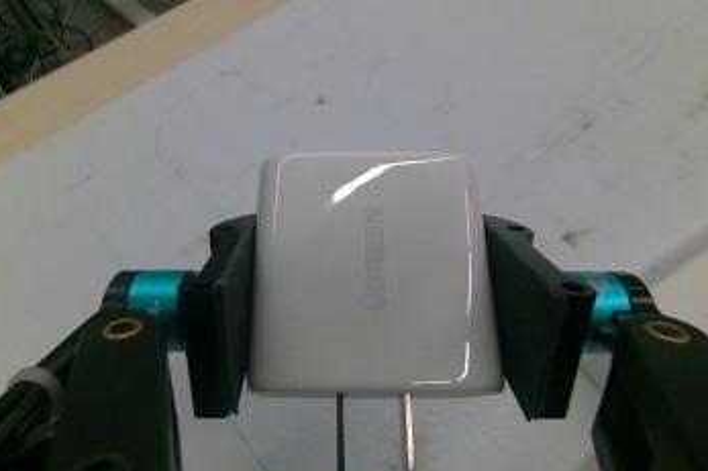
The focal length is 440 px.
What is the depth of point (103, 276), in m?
0.217
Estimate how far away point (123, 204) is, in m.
0.237
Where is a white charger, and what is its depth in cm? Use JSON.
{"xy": [372, 327], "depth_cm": 9.0}
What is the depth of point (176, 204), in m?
0.235
